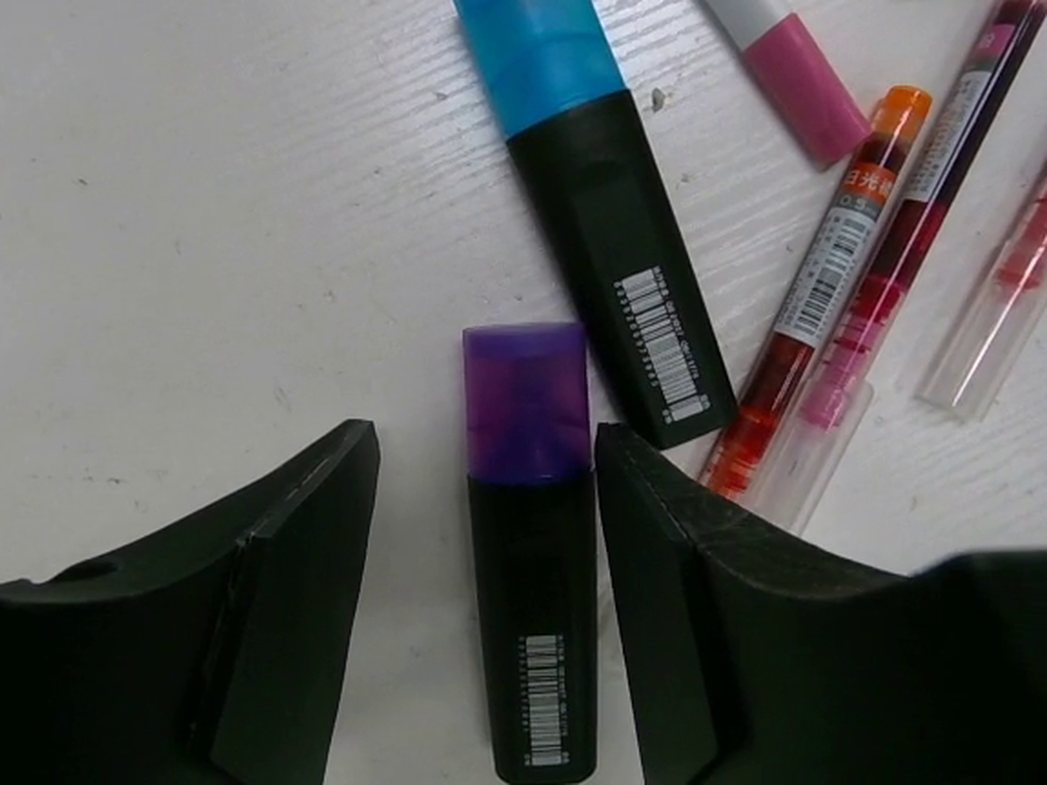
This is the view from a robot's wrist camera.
The camera's distance to the blue cap at 543,39 comes out to 5.4 inches.
A gripper closing on the purple cap at 528,403 needs an opening of about 1.0 inches.
By my estimate, the purple cap at 528,403 is 5.8 inches from the camera.
